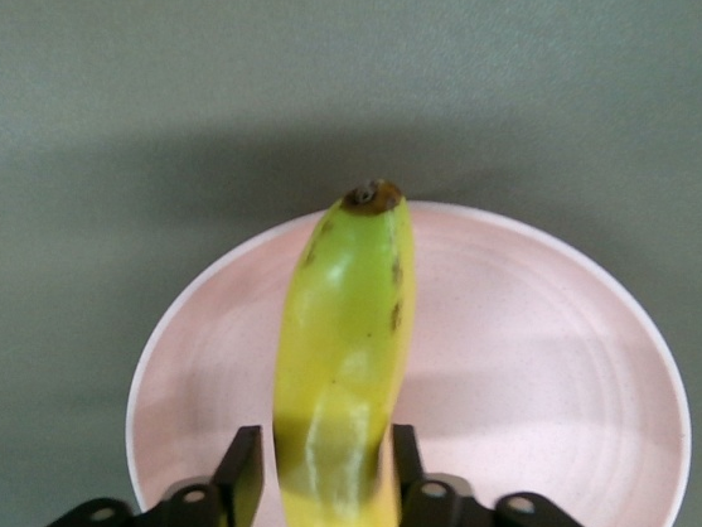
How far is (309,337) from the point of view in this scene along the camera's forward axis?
138 mm

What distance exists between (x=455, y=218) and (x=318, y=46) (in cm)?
7.1

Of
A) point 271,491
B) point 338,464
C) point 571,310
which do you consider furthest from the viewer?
point 271,491

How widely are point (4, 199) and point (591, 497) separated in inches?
9.87

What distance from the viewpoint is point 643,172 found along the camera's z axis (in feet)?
0.530

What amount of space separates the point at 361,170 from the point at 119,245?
9.5 centimetres

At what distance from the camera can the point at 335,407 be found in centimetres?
13.9

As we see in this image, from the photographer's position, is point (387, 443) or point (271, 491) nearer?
point (387, 443)

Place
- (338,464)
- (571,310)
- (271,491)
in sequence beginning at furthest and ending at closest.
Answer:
(271,491), (571,310), (338,464)

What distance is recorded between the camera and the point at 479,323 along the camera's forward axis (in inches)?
6.87

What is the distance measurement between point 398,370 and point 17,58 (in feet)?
0.540

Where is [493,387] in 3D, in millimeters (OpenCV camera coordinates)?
(54, 47, 182)

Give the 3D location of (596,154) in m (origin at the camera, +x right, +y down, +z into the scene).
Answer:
(0.082, -0.036, 0.161)

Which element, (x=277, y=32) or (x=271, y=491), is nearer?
(x=277, y=32)

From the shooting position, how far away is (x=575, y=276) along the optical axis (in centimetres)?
15.7

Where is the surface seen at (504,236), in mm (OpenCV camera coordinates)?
(49, -9, 154)

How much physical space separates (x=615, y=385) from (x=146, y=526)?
155 mm

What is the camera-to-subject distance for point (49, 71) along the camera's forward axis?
0.167m

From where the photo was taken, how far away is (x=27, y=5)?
0.530 ft

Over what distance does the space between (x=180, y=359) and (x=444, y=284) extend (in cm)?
10.1

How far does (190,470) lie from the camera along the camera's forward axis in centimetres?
19.7

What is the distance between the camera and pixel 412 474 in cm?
12.4

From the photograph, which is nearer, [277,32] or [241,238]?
[277,32]
